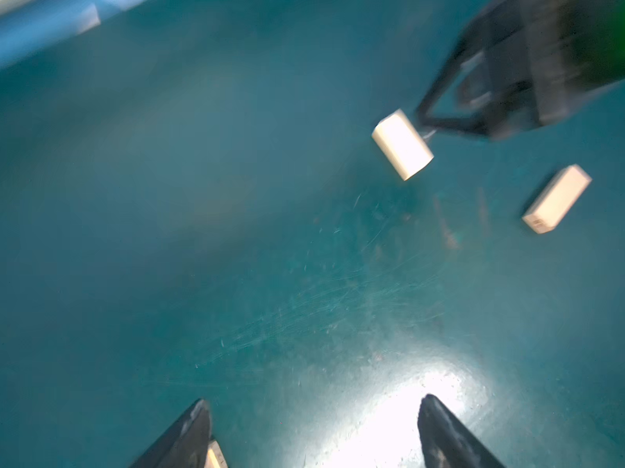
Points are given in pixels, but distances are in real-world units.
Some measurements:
Straight-line distance, pixel <95, 331> to pixel <185, 274>: 0.089 m.
Seen from the camera, pixel <488, 248> lies at a depth of 0.274 m.
Measured from the camera, pixel <95, 331> is 0.229 m away.
Between pixel <153, 40> and pixel <111, 319>, the one lying at greater depth is pixel <153, 40>.
From the camera's viewpoint, the closer of pixel <172, 227> and pixel <554, 23> is pixel <554, 23>.
The distance from the camera to pixel <185, 274> comes out to 0.246 m.
